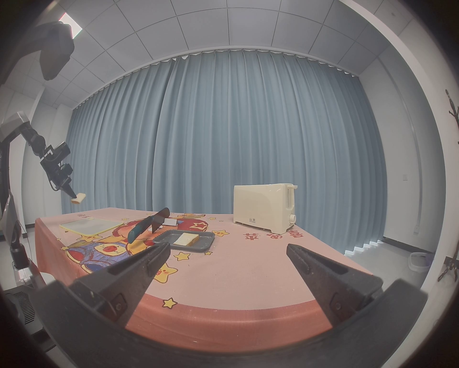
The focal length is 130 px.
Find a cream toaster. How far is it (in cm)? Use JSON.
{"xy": [264, 206], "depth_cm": 40.5}
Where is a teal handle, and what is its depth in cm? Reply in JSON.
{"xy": [148, 224], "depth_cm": 31.2}
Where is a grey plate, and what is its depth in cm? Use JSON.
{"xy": [203, 243], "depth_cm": 30.6}
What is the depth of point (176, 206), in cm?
122.5
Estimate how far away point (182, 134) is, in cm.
125.0
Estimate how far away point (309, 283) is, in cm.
6.5
